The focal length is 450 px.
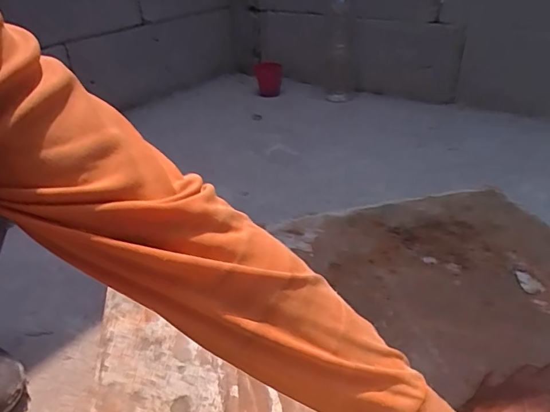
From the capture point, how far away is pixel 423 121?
1.091 meters

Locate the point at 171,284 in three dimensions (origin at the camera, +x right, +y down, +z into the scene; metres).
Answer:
(-0.059, 0.045, 0.256)

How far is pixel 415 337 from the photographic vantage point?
46.2 centimetres

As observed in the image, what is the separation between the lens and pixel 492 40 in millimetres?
1093

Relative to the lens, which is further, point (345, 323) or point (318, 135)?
point (318, 135)

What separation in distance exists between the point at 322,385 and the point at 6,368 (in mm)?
397

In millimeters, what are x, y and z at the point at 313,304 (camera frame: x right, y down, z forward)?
(25, 63, 286)

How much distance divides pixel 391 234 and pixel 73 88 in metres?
0.472

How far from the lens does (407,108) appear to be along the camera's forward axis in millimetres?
1207

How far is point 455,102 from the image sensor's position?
117.7cm

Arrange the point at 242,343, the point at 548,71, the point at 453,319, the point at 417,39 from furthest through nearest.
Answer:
the point at 417,39
the point at 548,71
the point at 453,319
the point at 242,343

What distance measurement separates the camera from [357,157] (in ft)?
3.259

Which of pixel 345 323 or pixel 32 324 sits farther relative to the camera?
pixel 32 324

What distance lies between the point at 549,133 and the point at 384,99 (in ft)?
1.505

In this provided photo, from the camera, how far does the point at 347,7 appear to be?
3.962 feet

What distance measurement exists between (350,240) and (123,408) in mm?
341

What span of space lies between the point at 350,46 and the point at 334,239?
2.761 feet

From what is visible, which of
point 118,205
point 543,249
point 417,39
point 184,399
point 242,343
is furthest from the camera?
point 417,39

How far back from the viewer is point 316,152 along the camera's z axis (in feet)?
3.330

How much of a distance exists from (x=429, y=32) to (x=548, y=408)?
3.320 feet

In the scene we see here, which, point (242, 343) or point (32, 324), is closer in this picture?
point (242, 343)

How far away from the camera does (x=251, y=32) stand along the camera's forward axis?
147.9cm

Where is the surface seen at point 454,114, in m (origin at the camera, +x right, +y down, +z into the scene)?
(0.448, -0.229, 1.118)
